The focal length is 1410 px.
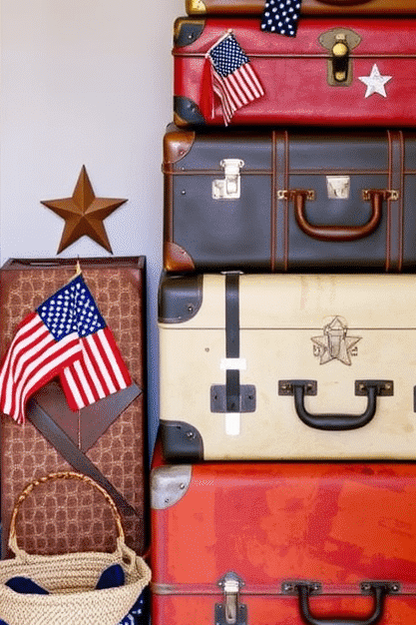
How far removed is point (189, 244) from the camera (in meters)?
2.93

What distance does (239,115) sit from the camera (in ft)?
9.55

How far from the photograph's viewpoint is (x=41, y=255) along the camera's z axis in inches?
138

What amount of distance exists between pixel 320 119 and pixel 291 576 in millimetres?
931

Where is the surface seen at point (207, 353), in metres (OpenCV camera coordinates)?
(0.00, 0.08, 2.91)

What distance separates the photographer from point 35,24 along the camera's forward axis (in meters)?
3.40

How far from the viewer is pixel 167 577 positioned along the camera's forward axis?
9.61 feet

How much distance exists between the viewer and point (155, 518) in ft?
9.57

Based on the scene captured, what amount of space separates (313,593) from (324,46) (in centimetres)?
111

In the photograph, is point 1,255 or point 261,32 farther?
point 1,255

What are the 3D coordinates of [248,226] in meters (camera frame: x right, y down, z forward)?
(0.08, -0.18, 2.91)

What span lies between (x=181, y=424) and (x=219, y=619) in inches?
15.6

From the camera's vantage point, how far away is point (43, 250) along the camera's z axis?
3.49m

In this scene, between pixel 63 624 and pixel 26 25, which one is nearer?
pixel 63 624

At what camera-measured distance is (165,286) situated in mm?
2891

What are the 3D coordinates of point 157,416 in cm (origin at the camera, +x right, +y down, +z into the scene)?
(-13, 26, 360)

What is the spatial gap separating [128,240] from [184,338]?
0.66m

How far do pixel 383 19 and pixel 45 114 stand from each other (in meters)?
0.94

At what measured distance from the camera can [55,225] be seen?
348 cm

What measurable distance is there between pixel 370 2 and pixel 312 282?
1.95 ft
